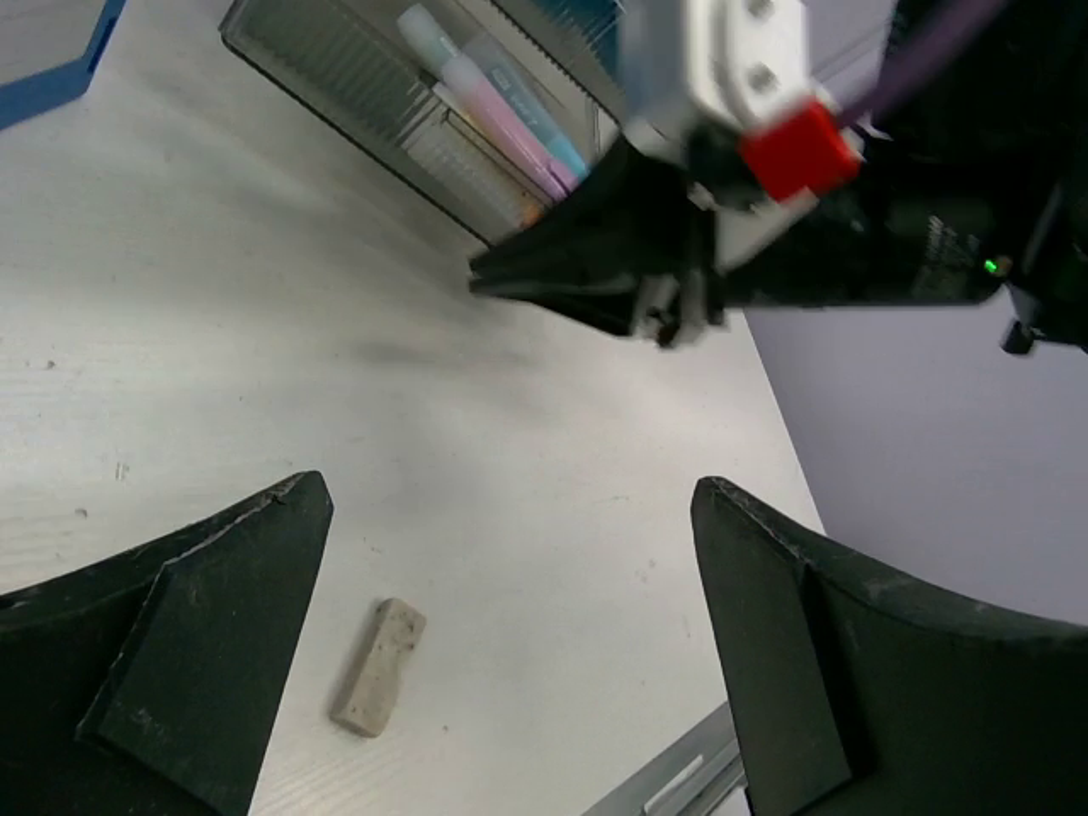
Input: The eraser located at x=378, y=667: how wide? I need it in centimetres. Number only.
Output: 2.3
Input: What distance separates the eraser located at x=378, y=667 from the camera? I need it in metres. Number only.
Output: 0.278
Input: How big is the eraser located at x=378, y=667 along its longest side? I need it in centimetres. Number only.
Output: 5.6
